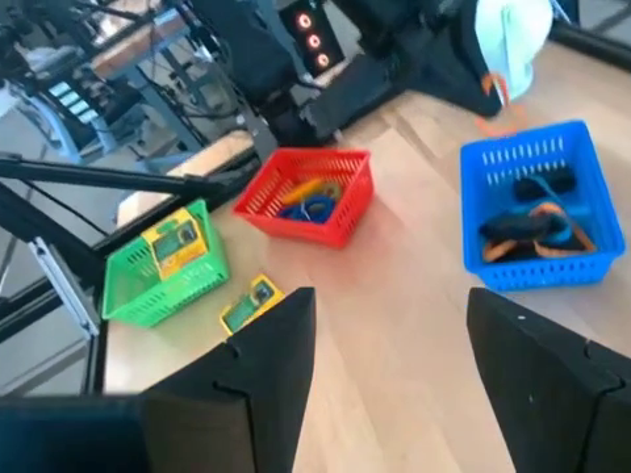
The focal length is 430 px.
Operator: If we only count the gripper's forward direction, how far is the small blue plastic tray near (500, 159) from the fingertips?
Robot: 13.0 in.
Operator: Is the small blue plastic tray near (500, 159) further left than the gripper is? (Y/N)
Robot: N.
